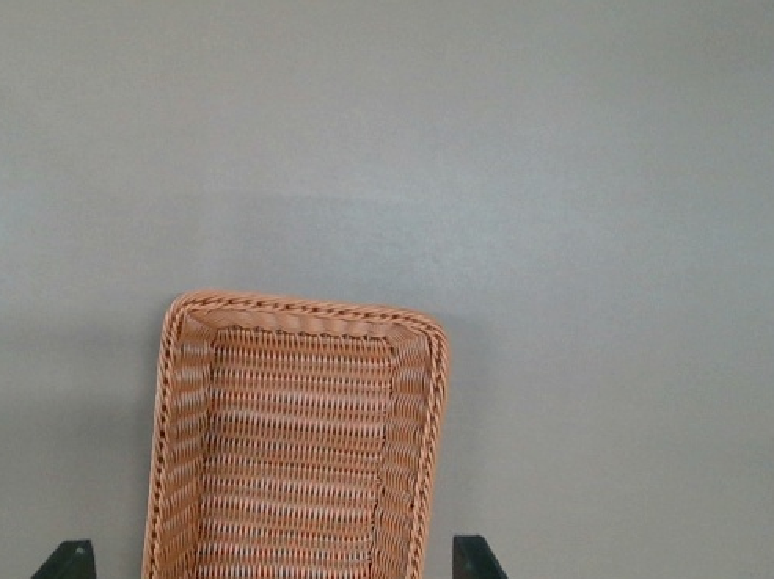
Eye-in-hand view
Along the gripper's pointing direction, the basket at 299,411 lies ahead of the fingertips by 0.40 meters.
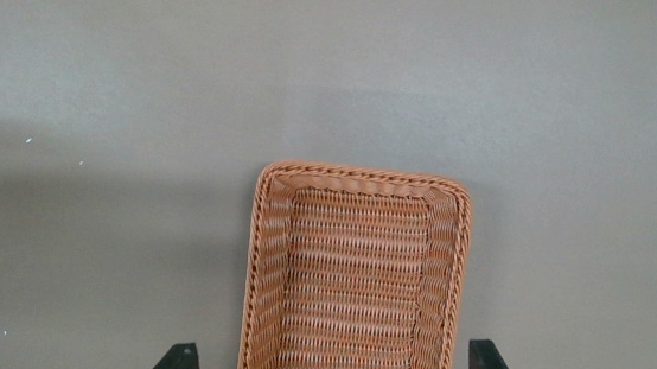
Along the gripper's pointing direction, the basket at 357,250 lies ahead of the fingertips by 0.40 meters.
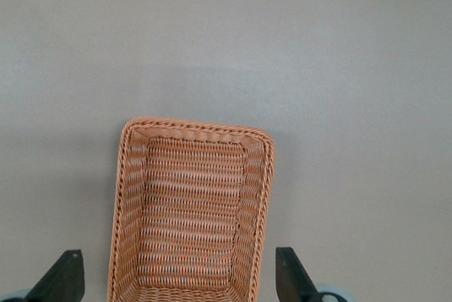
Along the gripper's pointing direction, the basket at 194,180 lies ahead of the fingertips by 0.40 meters.
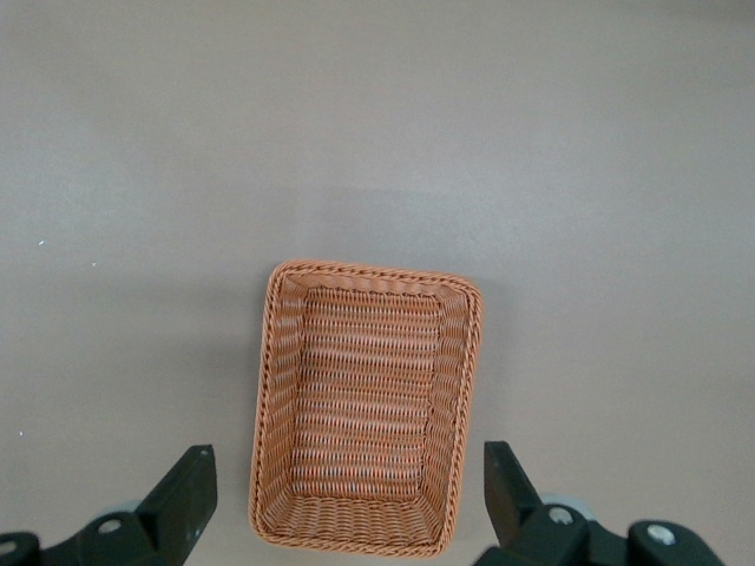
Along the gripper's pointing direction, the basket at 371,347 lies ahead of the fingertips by 0.40 meters.
